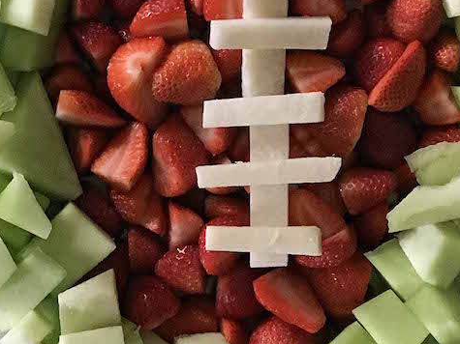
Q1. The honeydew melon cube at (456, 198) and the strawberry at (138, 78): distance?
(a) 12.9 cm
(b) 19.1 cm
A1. a

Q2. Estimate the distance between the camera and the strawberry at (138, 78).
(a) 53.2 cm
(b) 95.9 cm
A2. a

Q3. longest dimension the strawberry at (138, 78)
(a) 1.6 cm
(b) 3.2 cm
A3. b

